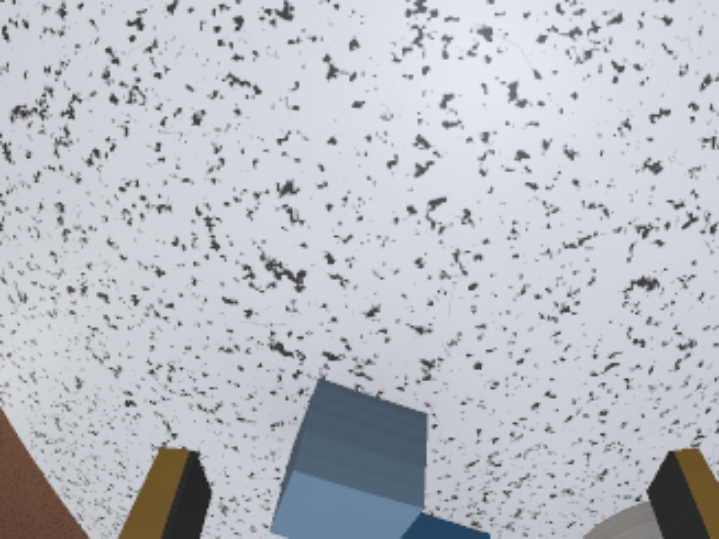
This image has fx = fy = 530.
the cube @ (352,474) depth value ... 0.11 m.
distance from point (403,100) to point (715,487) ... 0.10 m.
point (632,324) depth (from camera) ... 0.11 m.
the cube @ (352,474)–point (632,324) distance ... 0.07 m.
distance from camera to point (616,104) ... 0.09 m.
